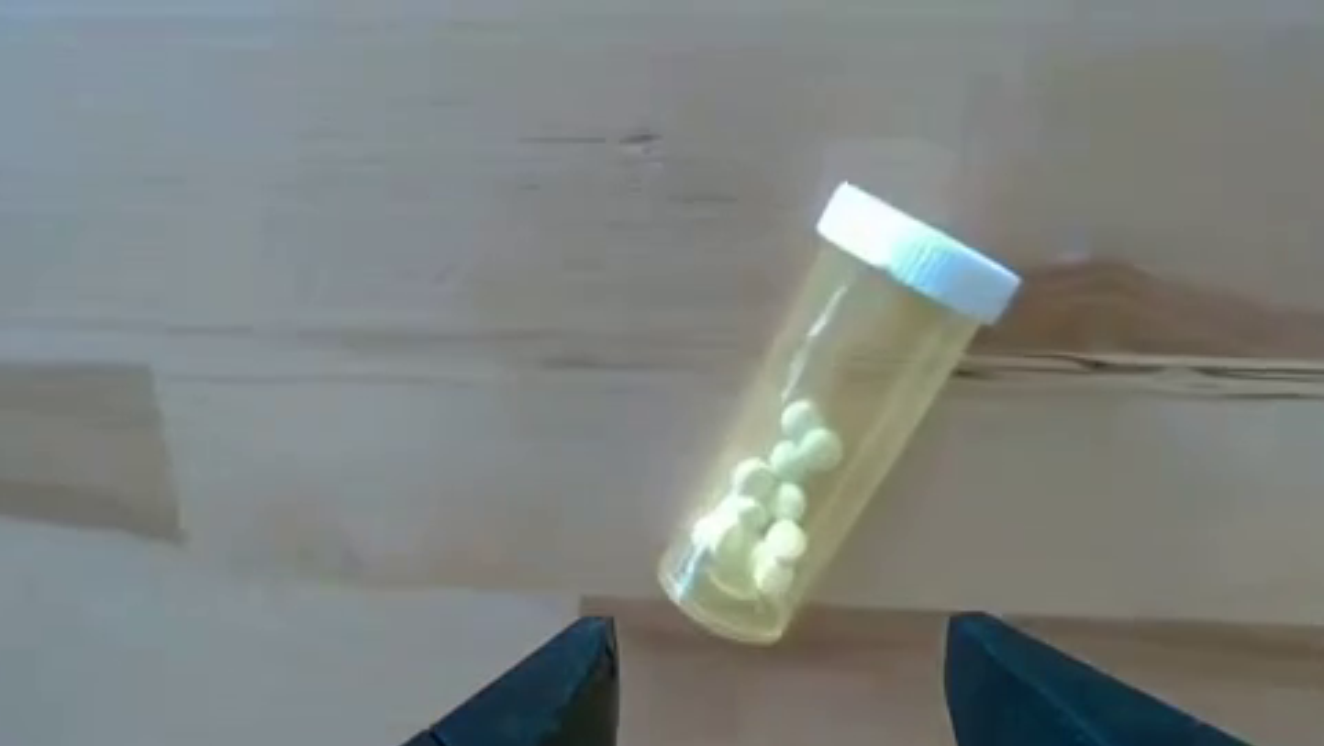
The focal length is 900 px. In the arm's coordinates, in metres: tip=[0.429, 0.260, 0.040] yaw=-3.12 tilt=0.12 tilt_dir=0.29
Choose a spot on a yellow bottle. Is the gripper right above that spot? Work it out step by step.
Yellow bottle: at (824, 425)
Spot straight below the gripper: (805, 526)
Error right in the picture: about 0.002 m
Error up in the picture: about 0.017 m
Picture right, in the arm's axes = (cos(yaw), sin(yaw)) = (cos(-3.12), sin(-3.12)) = (-1.000, -0.022)
Picture up, in the arm's axes = (-sin(yaw), cos(yaw)) = (0.022, -1.000)
Move = error right * picture right + error up * picture up = 0.002 * (-1.000, -0.022) + 0.017 * (0.022, -1.000) = (-0.002, -0.017) m
New position = tip + move = (0.429, 0.260) + (-0.002, -0.017) = (0.427, 0.243) m
Length of the move = sqrt((-0.002)^2 + (-0.017)^2) = 0.017 m
Lined up (within 0.02 m)? 0.017 < 0.02, so yes
